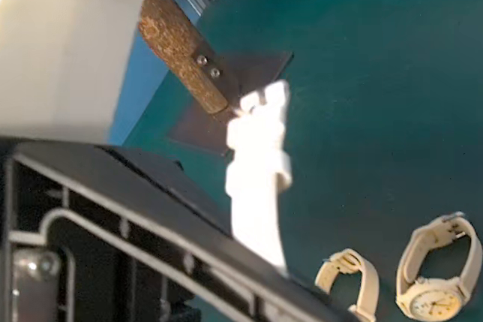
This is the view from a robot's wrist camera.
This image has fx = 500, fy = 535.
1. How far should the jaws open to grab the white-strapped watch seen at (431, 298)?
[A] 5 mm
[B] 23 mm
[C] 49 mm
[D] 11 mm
[C]
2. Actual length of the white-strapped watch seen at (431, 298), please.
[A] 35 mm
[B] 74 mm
[B]
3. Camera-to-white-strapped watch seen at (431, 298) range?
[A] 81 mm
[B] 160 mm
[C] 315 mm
[C]
